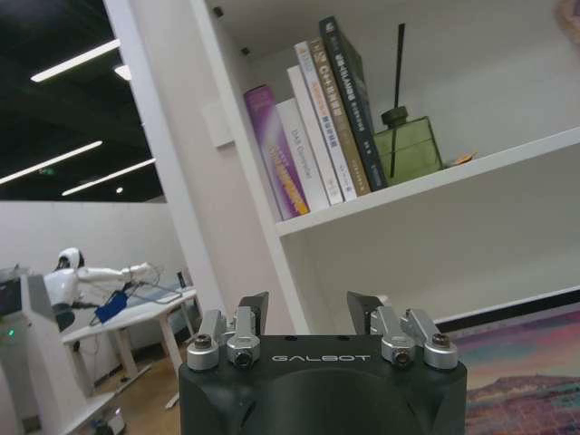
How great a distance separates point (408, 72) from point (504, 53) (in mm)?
168

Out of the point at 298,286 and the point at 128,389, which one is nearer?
the point at 298,286

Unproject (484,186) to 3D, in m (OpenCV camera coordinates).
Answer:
(0.360, -0.067, 0.654)

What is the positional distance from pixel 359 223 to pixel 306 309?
0.245m

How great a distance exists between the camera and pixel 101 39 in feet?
13.797

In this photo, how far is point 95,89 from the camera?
210.57 inches

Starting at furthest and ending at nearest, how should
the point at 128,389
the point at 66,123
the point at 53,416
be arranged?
the point at 66,123 > the point at 128,389 > the point at 53,416

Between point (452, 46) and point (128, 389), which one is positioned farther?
point (128, 389)

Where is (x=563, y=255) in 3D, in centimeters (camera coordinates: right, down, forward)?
(49.7, 5.9, 64.2)

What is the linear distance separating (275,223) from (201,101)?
398 millimetres

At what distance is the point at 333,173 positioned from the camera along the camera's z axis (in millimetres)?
511

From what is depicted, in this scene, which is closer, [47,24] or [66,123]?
[47,24]

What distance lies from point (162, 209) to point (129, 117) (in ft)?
5.529

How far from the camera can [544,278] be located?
0.648m

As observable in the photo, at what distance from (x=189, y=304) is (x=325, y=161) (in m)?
4.595

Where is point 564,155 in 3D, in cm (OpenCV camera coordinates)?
(49.2, -11.9, 63.3)

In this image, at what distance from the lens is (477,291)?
663mm

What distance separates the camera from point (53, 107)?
15.430ft

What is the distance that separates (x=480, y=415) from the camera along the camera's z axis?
0.332 metres

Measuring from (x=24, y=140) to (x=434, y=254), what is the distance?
23.797ft

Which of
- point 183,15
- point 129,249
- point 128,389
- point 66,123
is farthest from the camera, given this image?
point 66,123

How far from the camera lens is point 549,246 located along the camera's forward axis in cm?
64.4

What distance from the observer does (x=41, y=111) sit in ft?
15.440
